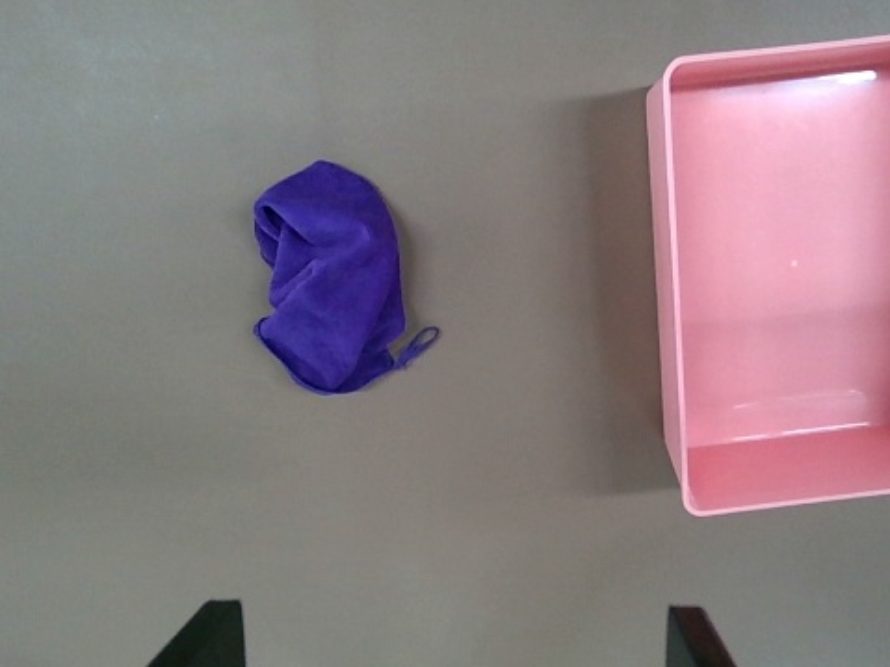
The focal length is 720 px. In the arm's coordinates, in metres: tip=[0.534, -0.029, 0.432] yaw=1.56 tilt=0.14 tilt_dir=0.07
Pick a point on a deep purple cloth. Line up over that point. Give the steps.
Deep purple cloth: at (326, 235)
Spot straight below the gripper: (484, 294)
Gap right in the image ≈ -0.112 m
Gap up in the image ≈ 0.055 m
Image right, in the arm's axes = (cos(yaw), sin(yaw)) = (cos(1.56), sin(1.56)) = (0.011, 1.000)
Image up, in the arm's axes = (-sin(yaw), cos(yaw)) = (-1.000, 0.011)
Move = gap right * image right + gap up * image up = -0.112 * (0.011, 1.000) + 0.055 * (-1.000, 0.011) = (-0.056, -0.111) m
Target = tip + move = (0.534, -0.029) + (-0.056, -0.111) = (0.478, -0.140) m
Length of the move = sqrt((-0.056)^2 + (-0.111)^2) = 0.124 m
Lined up before moving (within 0.02 m)? 0.124 >= 0.02, so no
